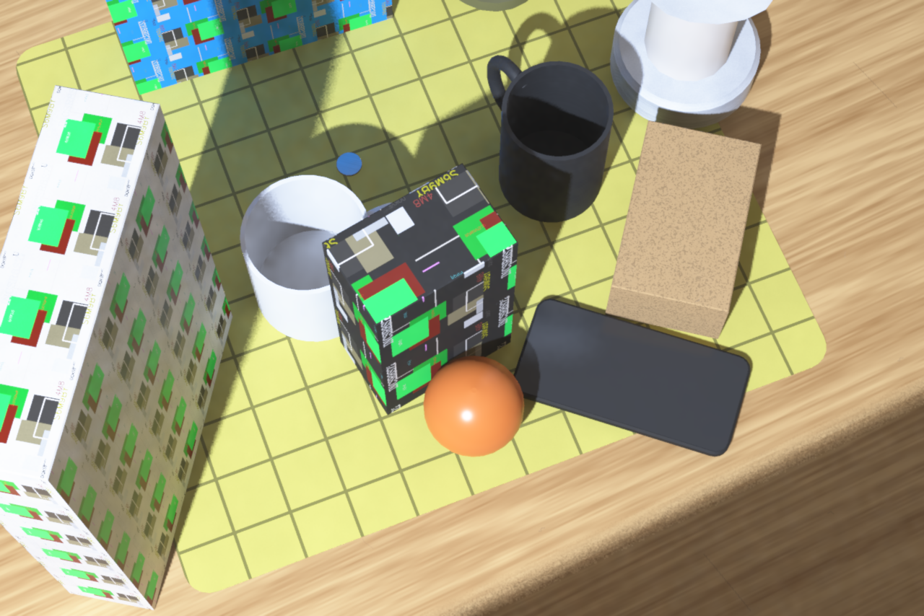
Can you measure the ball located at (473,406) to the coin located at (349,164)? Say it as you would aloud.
Twenty-three centimetres.
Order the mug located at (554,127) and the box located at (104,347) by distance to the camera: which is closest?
The box.
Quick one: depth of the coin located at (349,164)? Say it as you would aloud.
One hundred twenty-four centimetres.
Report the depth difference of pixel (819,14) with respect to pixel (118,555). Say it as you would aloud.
Twenty-nine centimetres.
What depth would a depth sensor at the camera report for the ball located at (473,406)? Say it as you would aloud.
One hundred eleven centimetres.
